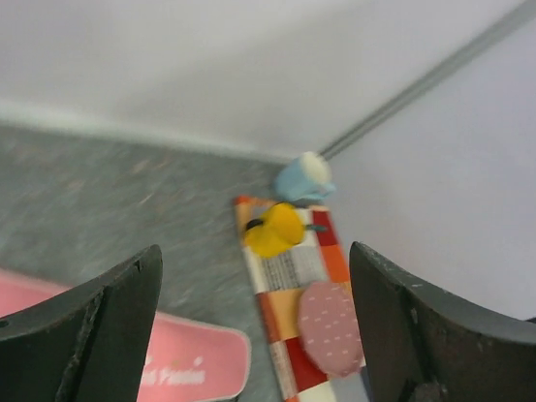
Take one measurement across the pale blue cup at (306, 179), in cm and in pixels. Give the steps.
True size ≈ 13.4 cm
Endpoints: (276, 195), (329, 168)
Size in the image = √((329 - 276)² + (195 - 168)²) = 59 px
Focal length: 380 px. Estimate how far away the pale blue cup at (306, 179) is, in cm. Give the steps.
Distance = focal length × true size / size in the image = 380 × 13.4 / 59 = 86.3 cm
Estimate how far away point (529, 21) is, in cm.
71.4
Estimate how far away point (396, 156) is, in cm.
89.3
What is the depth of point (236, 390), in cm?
57.0
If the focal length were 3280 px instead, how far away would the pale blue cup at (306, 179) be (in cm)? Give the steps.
Distance = focal length × true size / size in the image = 3280 × 13.4 / 59 = 744.9 cm
